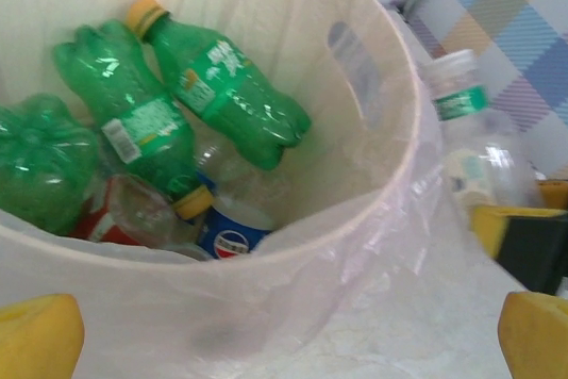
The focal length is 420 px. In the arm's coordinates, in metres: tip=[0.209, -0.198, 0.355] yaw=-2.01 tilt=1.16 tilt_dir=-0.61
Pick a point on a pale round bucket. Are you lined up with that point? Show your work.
Pale round bucket: at (303, 263)
Spot straight below the gripper: (218, 378)
Gap right in the picture ≈ 0.020 m
Gap up in the picture ≈ 0.031 m
Picture right, in the arm's axes = (cos(yaw), sin(yaw)) = (cos(-2.01), sin(-2.01)) = (-0.425, -0.905)
Picture up, in the arm's axes = (-sin(yaw), cos(yaw)) = (0.905, -0.425)
Move = gap right * picture right + gap up * picture up = 0.020 * (-0.425, -0.905) + 0.031 * (0.905, -0.425) = (0.020, -0.031) m
New position = tip + move = (0.209, -0.198) + (0.020, -0.031) = (0.229, -0.229) m
Distance to move = sqrt(0.020^2 + (-0.031)^2) = 0.037 m
Lined up (within 0.02 m)? 0.037 >= 0.02, so no
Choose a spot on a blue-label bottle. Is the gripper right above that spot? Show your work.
Blue-label bottle: at (230, 234)
Spot straight below the gripper: (218, 378)
Gap right in the picture ≈ 0.030 m
Gap up in the picture ≈ 0.131 m
Picture right, in the arm's axes = (cos(yaw), sin(yaw)) = (cos(-2.01), sin(-2.01)) = (-0.425, -0.905)
Picture up, in the arm's axes = (-sin(yaw), cos(yaw)) = (0.905, -0.425)
Move = gap right * picture right + gap up * picture up = 0.030 * (-0.425, -0.905) + 0.131 * (0.905, -0.425) = (0.106, -0.083) m
New position = tip + move = (0.209, -0.198) + (0.106, -0.083) = (0.315, -0.281) m
Distance to move = sqrt(0.106^2 + (-0.083)^2) = 0.135 m
Lined up (within 0.02 m)? 0.135 >= 0.02, so no
